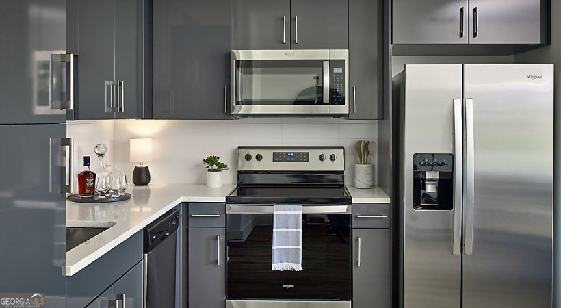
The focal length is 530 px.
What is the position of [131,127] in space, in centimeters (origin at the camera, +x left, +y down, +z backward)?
(105, -18, -370)

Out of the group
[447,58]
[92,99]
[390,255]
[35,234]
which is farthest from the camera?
[447,58]

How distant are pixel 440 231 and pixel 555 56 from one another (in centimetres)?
120

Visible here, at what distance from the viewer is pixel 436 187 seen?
2.91 m

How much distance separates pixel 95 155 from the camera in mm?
3389

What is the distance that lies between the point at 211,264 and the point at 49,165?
1.91 metres

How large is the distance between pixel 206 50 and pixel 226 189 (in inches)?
35.2

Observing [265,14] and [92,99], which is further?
[265,14]

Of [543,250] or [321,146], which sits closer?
[543,250]

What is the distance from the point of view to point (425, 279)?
9.57ft

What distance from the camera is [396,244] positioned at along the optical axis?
310 centimetres

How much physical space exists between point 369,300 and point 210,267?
940 millimetres

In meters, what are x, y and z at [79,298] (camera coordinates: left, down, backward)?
(0.59, 0.43, -1.56)

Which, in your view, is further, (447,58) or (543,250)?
(447,58)

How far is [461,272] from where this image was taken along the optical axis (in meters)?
2.90

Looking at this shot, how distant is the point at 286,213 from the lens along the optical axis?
3018mm

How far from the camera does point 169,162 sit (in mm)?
3721

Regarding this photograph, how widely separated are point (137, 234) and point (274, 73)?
4.83 feet

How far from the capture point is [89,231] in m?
2.22

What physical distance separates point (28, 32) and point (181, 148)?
252 cm

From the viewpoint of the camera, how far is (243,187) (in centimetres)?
355

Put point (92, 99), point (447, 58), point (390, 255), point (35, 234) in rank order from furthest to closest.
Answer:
point (447, 58) → point (390, 255) → point (92, 99) → point (35, 234)

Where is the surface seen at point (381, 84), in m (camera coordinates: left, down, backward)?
(-0.62, -0.43, -3.26)
